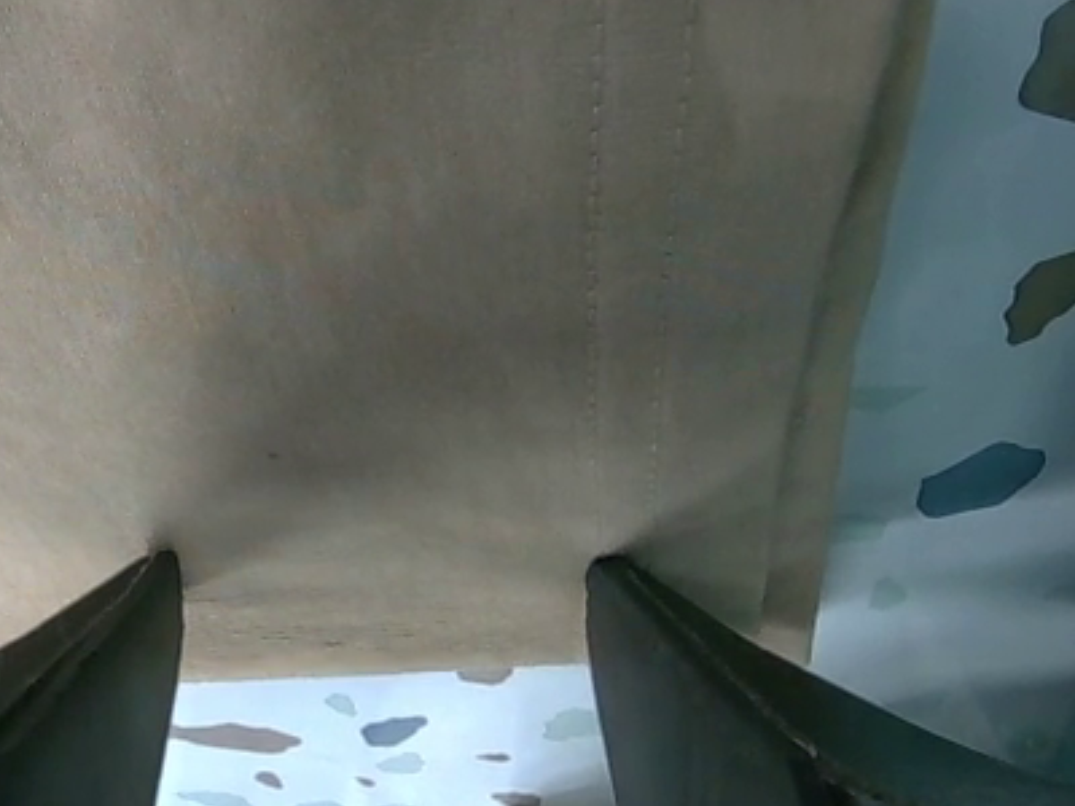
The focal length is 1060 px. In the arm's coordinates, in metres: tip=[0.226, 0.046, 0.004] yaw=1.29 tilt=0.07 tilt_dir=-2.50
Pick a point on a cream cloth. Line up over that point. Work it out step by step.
Cream cloth: pixel (331, 194)
Spot straight below the gripper: (382, 579)
Offset right in the picture ≈ -0.004 m
Offset up in the picture ≈ 0.064 m
Picture right, in the arm's axes = (cos(yaw), sin(yaw)) = (cos(1.29), sin(1.29)) = (0.277, 0.961)
Picture up, in the arm's axes = (-sin(yaw), cos(yaw)) = (-0.961, 0.277)
Move = offset right × picture right + offset up × picture up = -0.004 × (0.277, 0.961) + 0.064 × (-0.961, 0.277) = (-0.063, 0.014) m
Goal = tip + move = (0.226, 0.046) + (-0.063, 0.014) = (0.163, 0.060) m
Length of the move = √((-0.063)² + 0.014²) = 0.065 m
Lined up already (within 0.02 m)? 0.065 ≥ 0.02, so no
